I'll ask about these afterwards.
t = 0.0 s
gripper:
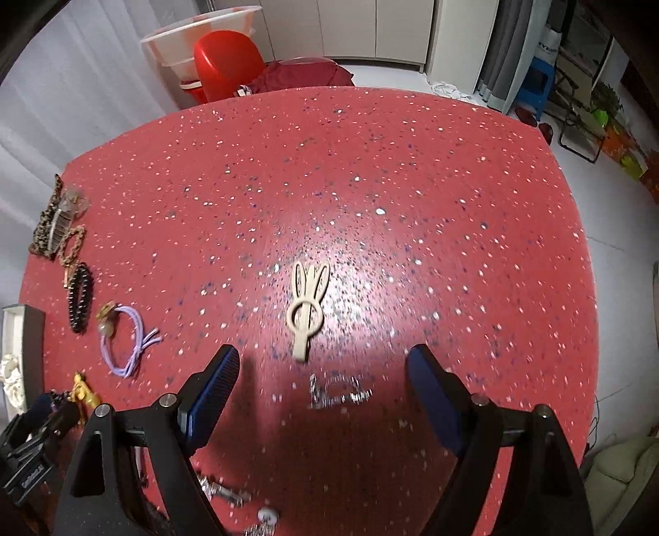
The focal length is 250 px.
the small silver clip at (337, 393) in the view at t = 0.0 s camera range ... 12.3 cm.
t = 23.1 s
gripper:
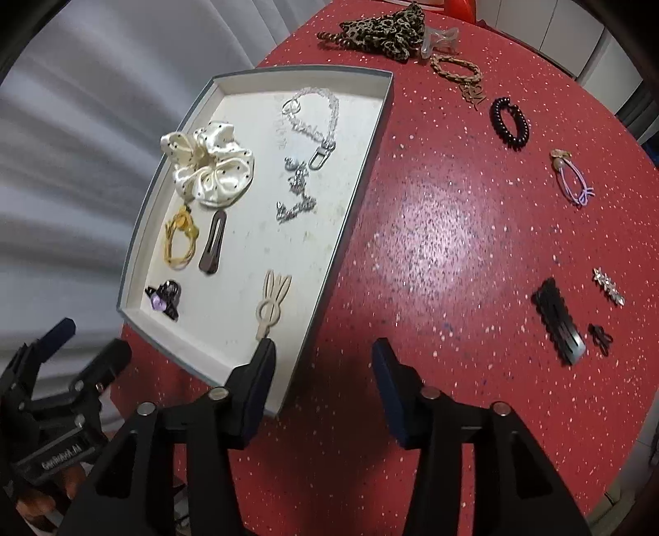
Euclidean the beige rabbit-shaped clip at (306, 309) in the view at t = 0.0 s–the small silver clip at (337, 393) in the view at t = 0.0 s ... 4.7 cm.
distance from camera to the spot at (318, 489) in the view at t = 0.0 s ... 10.7 cm.
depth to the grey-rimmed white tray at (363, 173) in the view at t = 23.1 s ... 15.9 cm.
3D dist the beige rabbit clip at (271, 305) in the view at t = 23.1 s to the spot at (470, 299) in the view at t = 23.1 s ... 15.3 cm.
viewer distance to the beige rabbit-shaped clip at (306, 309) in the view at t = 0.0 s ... 13.3 cm.
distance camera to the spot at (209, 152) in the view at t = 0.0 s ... 18.6 cm.
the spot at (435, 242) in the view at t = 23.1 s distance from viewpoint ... 17.4 cm.
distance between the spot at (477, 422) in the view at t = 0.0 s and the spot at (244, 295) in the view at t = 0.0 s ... 13.2 cm.
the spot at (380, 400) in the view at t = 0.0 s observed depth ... 12.0 cm.
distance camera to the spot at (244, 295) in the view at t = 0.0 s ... 14.4 cm.
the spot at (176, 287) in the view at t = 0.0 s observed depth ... 14.9 cm.
